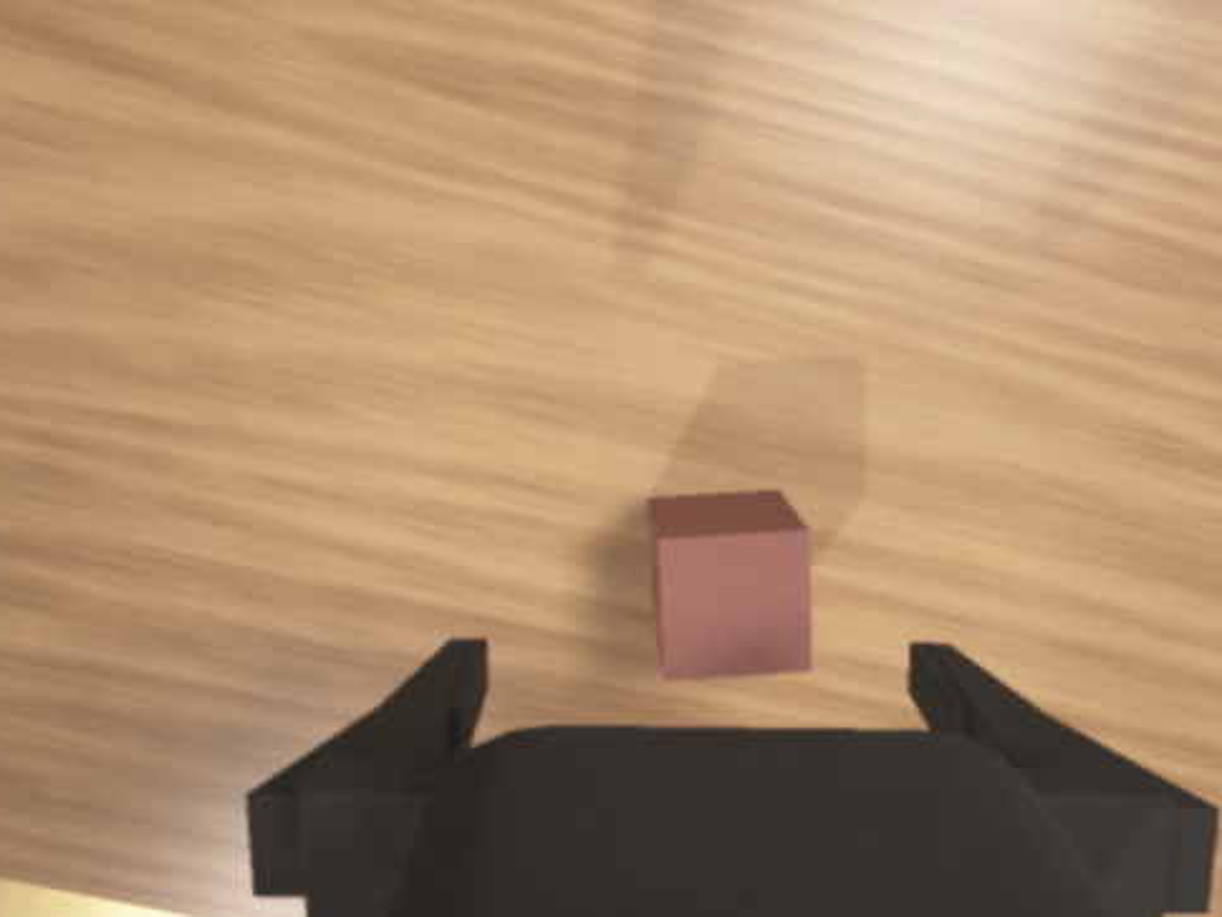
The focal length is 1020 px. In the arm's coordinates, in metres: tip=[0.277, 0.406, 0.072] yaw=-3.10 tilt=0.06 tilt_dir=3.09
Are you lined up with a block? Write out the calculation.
Block: at (730, 584)
Spot straight below the gripper: (676, 591)
Offset right in the image ≈ 0.011 m
Offset up in the image ≈ 0.002 m
Image right, in the arm's axes = (cos(yaw), sin(yaw)) = (cos(-3.10), sin(-3.10)) = (-0.999, -0.042)
Image up, in the arm's axes = (-sin(yaw), cos(yaw)) = (0.042, -0.999)
Move = offset right × image right + offset up × image up = 0.011 × (-0.999, -0.042) + 0.002 × (0.042, -0.999) = (-0.011, -0.002) m
New position = tip + move = (0.277, 0.406) + (-0.011, -0.002) = (0.266, 0.404) m
Distance to move = √((-0.011)² + (-0.002)²) = 0.011 m
Lined up (within 0.02 m)? 0.011 < 0.02, so yes
